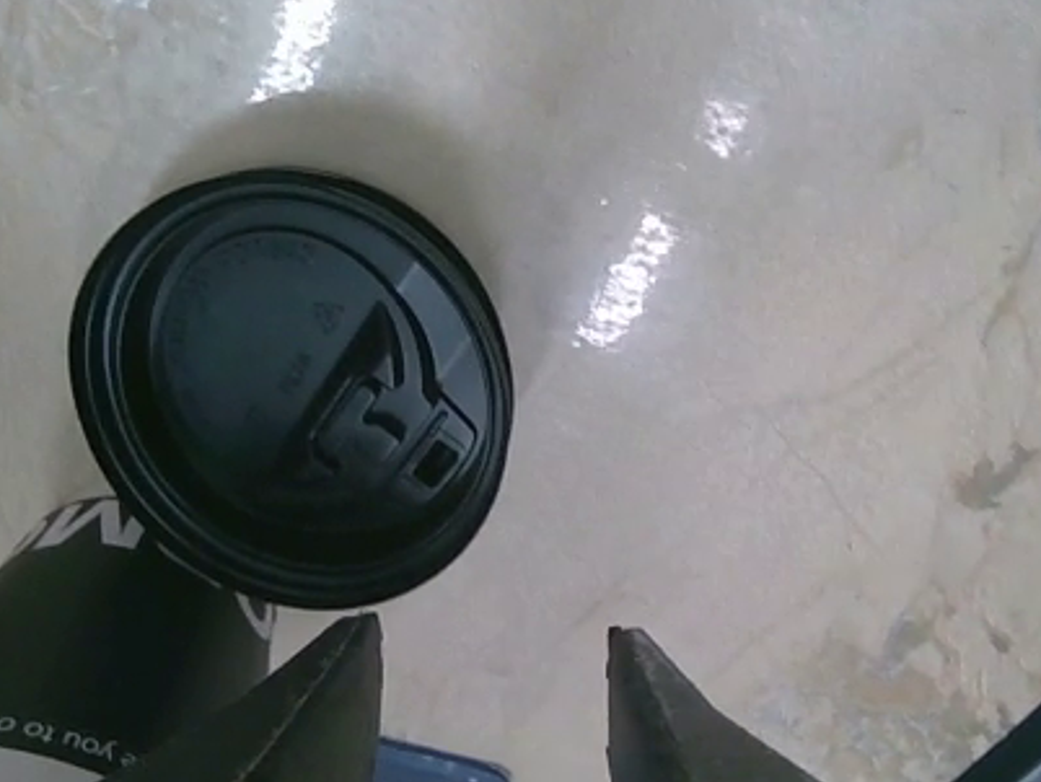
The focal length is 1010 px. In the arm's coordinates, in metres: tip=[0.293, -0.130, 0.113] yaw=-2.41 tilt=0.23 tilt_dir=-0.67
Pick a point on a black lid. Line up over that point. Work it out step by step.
Black lid: at (291, 381)
Spot straight below the gripper: (520, 360)
Offset right in the picture: about -0.050 m
Offset up in the picture: about -0.006 m
Picture right, in the arm's axes = (cos(yaw), sin(yaw)) = (cos(-2.41), sin(-2.41)) = (-0.744, -0.668)
Picture up, in the arm's axes = (-sin(yaw), cos(yaw)) = (0.668, -0.744)
Move = offset right * picture right + offset up * picture up = -0.050 * (-0.744, -0.668) + (-0.006) * (0.668, -0.744) = (0.033, 0.038) m
New position = tip + move = (0.293, -0.130) + (0.033, 0.038) = (0.326, -0.092) m
Distance to move = sqrt(0.033^2 + 0.038^2) = 0.050 m
Already lined up (within 0.02 m)? 0.050 >= 0.02, so no
